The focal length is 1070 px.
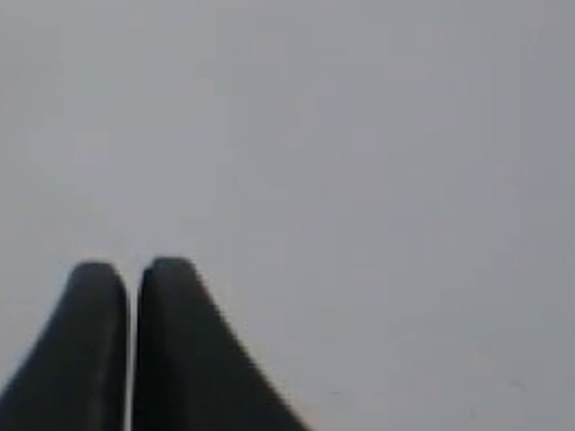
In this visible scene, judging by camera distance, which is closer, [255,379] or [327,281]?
[255,379]

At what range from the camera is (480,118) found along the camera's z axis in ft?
1.88

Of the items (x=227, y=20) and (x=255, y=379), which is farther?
(x=227, y=20)

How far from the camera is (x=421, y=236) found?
60.9cm

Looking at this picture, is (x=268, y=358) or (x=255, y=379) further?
(x=268, y=358)

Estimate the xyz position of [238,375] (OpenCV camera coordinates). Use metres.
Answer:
(-0.004, 0.013, 0.094)

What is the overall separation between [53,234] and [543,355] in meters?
0.28

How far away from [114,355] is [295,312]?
0.55m

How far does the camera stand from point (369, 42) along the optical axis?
1.835 ft

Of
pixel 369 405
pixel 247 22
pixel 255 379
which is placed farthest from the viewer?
pixel 369 405

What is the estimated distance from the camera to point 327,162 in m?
0.59

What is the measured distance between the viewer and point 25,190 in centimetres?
62.5

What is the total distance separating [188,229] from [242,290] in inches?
1.90

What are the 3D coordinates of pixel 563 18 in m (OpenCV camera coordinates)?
(0.135, -0.098, 0.545)

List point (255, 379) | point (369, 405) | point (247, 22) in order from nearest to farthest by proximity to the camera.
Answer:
point (255, 379)
point (247, 22)
point (369, 405)

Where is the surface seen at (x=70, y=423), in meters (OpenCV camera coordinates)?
(-0.017, 0.016, 0.084)

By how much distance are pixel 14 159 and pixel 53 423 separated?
552 mm

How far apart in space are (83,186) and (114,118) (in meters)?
0.05

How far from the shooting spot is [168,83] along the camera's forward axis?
582 mm

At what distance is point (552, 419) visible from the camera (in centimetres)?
65.4

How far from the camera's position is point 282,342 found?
25.67 inches

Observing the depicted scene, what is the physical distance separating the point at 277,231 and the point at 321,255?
0.03m

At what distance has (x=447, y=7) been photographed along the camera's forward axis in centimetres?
54.7
